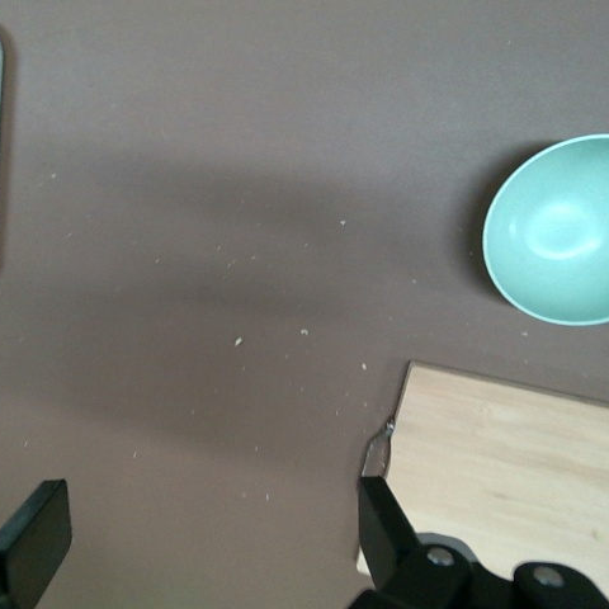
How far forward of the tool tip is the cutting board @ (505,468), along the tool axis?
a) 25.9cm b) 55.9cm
a

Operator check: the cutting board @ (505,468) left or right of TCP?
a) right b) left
a

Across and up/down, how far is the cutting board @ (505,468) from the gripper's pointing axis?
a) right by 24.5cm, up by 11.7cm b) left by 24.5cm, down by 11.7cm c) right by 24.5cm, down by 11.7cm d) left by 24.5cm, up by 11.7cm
c

